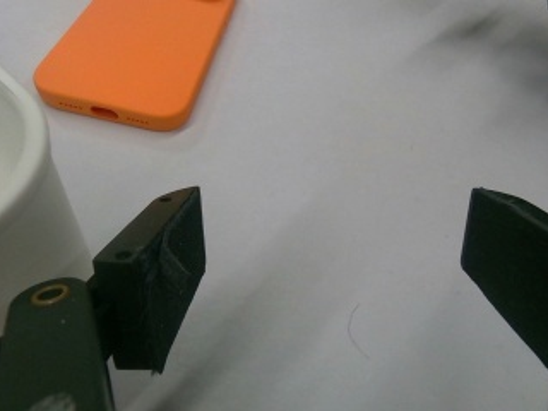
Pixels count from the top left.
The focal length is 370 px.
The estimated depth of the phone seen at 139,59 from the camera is 19.8 cm.
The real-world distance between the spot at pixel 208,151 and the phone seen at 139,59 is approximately 6.4 cm.
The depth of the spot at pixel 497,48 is 29.2 cm.
